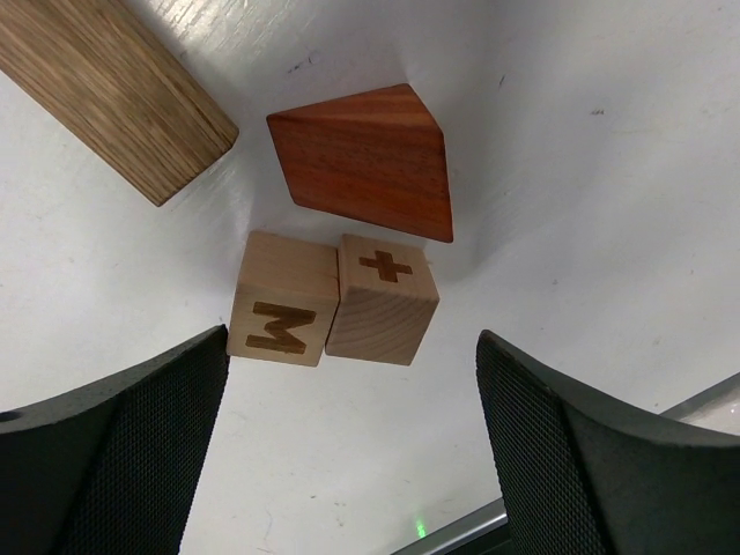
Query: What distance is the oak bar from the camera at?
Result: 4.3 inches
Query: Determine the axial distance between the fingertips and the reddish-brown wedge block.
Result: 0.5 inches
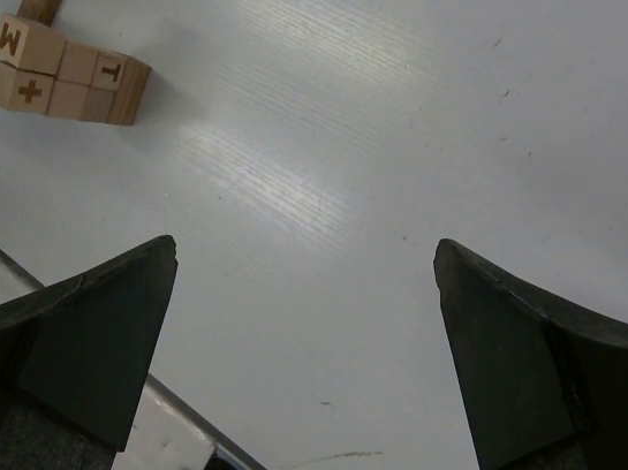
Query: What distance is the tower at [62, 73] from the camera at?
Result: 13.2 inches
